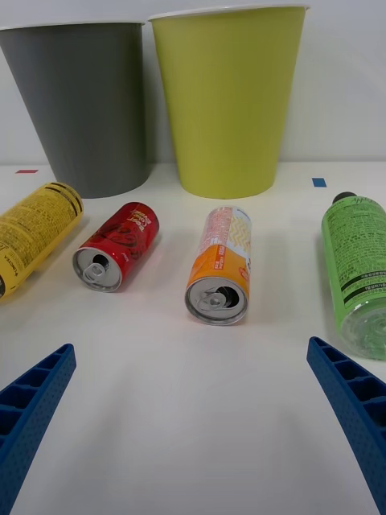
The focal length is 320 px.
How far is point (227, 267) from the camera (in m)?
0.255
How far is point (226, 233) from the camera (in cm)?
29.6
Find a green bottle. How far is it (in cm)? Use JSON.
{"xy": [358, 273], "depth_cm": 22.8}
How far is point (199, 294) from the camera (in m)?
0.261
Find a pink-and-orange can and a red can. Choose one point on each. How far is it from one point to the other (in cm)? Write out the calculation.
Pink-and-orange can: pixel (221, 266), depth ≈ 25.4 cm
Red can: pixel (119, 245), depth ≈ 30.5 cm
Offset across the image ≈ 9.6 cm
Depth offset = 30.5 - 25.4 = 5.1 cm
Distance = sqrt(offset across the image^2 + depth offset^2) = sqrt(9.6^2 + 5.1^2) = 10.9 cm
